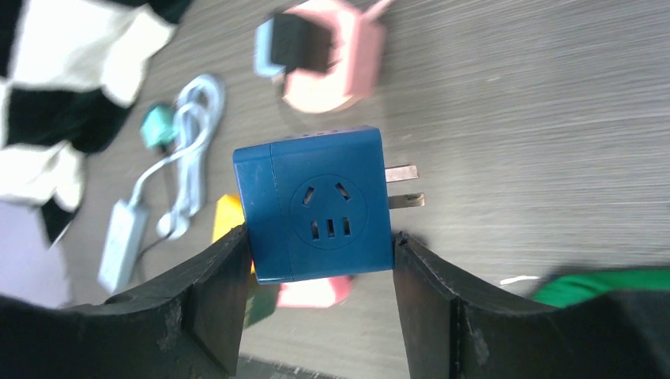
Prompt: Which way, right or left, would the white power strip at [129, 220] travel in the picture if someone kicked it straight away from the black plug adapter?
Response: left

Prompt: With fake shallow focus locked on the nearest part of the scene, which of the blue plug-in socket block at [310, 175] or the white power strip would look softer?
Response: the white power strip

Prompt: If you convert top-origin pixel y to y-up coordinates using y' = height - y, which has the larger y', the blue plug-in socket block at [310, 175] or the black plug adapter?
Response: the black plug adapter

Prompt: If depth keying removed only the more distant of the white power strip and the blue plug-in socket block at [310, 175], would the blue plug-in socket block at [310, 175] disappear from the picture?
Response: no

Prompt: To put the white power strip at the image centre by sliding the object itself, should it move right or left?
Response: right

